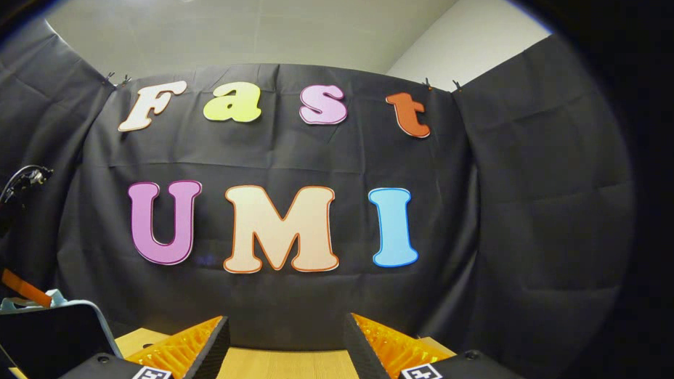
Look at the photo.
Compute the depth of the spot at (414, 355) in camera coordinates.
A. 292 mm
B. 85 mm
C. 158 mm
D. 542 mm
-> B.
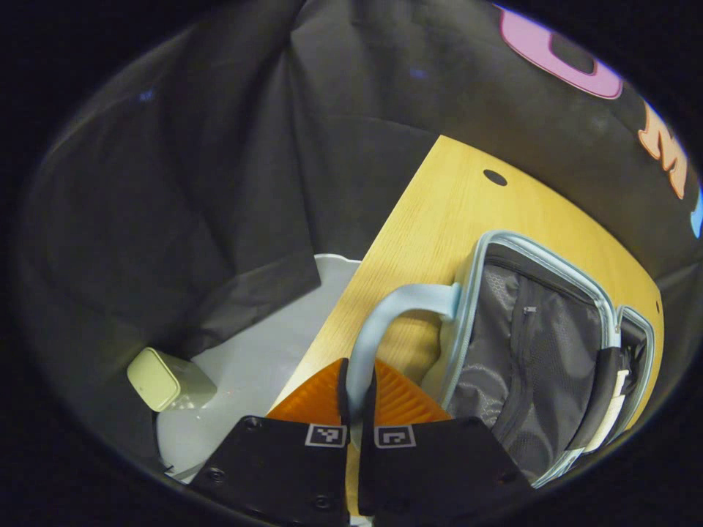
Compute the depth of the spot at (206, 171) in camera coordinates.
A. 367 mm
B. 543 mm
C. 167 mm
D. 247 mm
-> A.
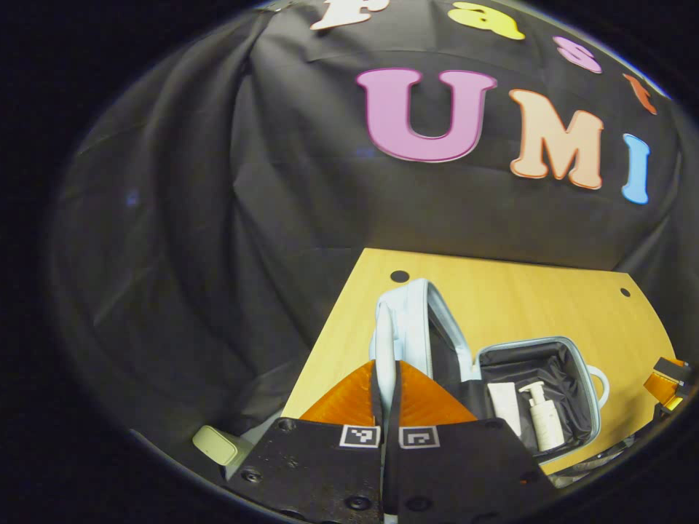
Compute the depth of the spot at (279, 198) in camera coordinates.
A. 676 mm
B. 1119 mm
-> A.
